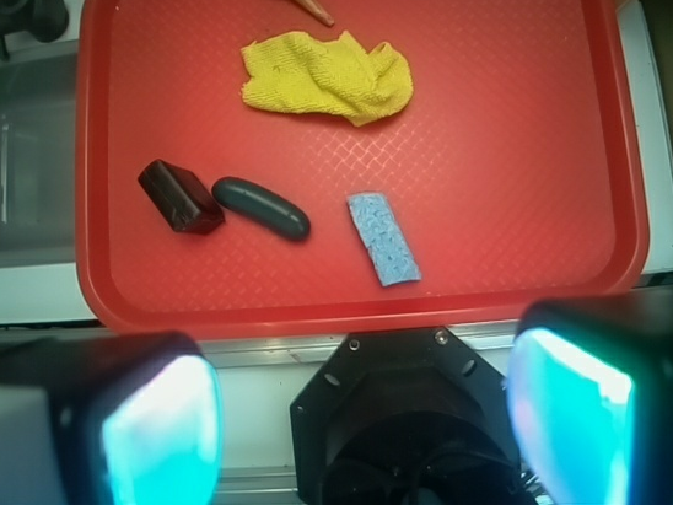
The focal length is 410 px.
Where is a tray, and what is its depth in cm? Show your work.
Pixel: (525, 100)
Edges: (76, 149), (632, 109)
Size in pixels = sqrt((632 - 76)**2 + (149 - 109)**2) = 557 px
Actual size ~ 40.0 cm
Depth = focal length * actual size / size in pixels = 410 * 40.0 / 557 = 29.4 cm
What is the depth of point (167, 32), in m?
0.295
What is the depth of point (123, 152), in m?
0.288
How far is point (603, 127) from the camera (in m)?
0.292
